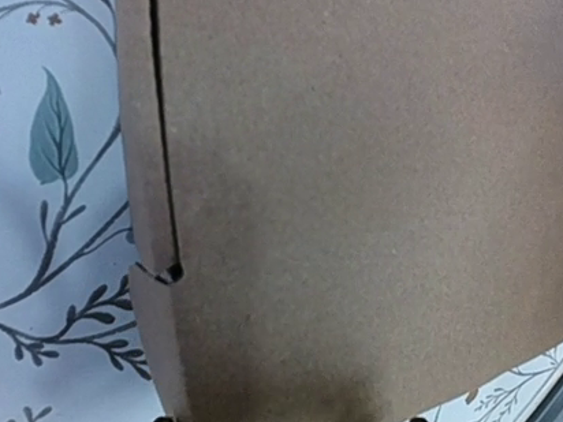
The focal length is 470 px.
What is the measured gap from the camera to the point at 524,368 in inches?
7.67

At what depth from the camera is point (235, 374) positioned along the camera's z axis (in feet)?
0.289

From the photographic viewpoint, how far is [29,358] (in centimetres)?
11.7

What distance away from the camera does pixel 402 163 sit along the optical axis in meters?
0.092

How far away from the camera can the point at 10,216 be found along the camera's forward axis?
0.115 meters

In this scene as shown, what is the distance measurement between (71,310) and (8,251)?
0.080 ft

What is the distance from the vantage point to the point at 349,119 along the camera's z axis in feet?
0.281

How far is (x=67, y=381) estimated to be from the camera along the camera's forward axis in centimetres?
12.1

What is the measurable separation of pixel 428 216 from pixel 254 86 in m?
0.050

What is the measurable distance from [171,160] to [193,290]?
0.079ft

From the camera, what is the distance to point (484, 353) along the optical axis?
0.116 m

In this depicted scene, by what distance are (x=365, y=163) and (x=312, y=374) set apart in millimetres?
45

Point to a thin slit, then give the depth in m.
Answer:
(163, 126), 0.077 m

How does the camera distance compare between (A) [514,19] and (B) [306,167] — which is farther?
(A) [514,19]

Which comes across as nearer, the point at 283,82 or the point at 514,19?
the point at 283,82

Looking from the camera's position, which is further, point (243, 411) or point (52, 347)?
point (52, 347)

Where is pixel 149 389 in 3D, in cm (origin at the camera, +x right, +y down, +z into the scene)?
(-4.0, 5.4, 13.1)

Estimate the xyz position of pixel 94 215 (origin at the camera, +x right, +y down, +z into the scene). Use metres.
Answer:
(-0.052, 0.001, 0.124)
